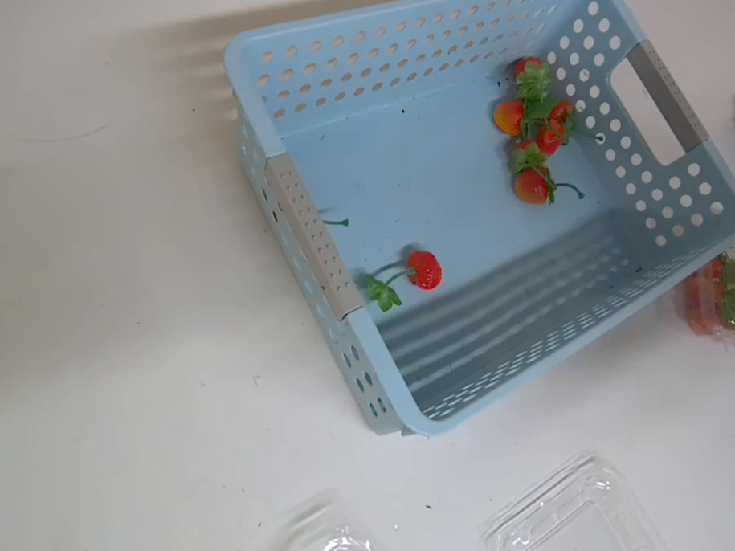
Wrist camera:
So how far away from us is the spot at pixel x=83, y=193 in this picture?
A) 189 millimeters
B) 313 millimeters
B
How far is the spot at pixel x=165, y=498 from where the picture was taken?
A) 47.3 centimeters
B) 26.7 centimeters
B
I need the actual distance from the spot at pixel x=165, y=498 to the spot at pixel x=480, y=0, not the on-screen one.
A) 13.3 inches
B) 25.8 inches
A
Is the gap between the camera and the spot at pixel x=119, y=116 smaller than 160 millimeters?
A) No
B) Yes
A
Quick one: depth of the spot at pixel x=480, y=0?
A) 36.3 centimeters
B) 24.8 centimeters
A
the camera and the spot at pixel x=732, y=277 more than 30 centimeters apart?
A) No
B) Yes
B
